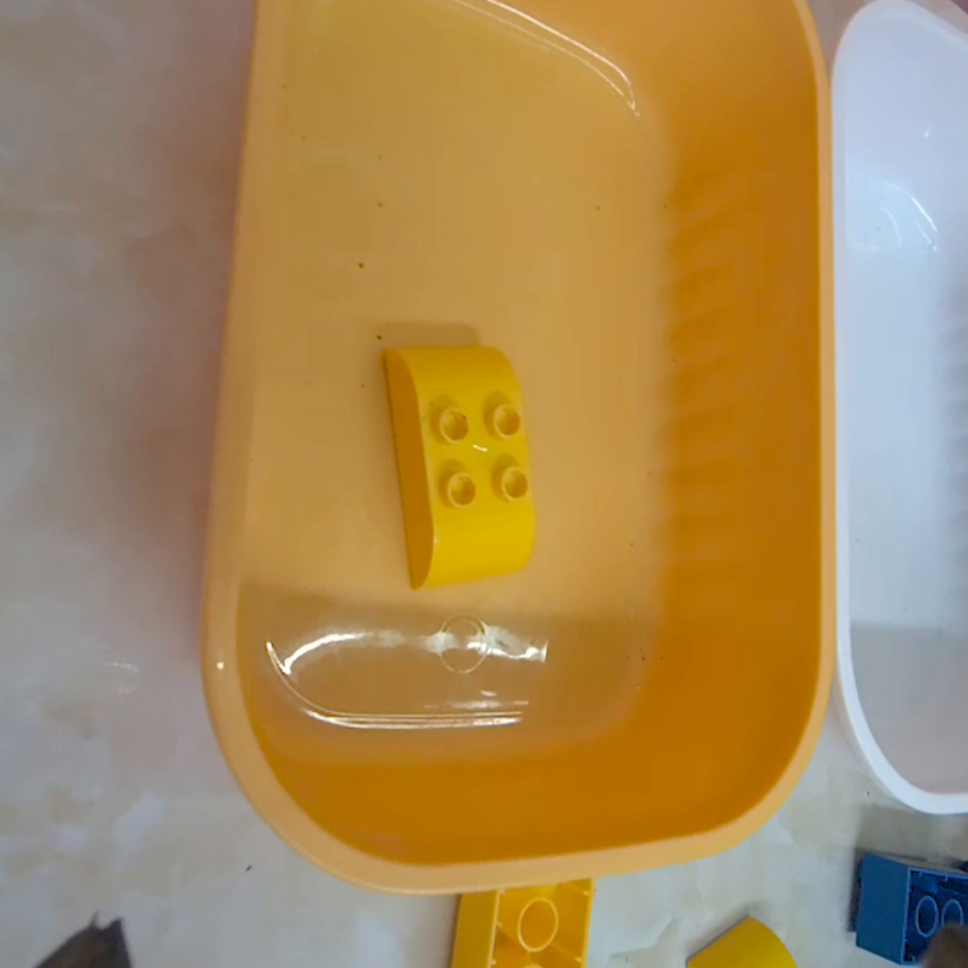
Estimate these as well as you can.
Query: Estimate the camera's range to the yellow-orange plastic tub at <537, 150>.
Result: 265 millimetres
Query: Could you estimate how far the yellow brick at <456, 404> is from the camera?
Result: 220 millimetres
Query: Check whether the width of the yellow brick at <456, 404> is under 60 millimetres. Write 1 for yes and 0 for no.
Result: 1
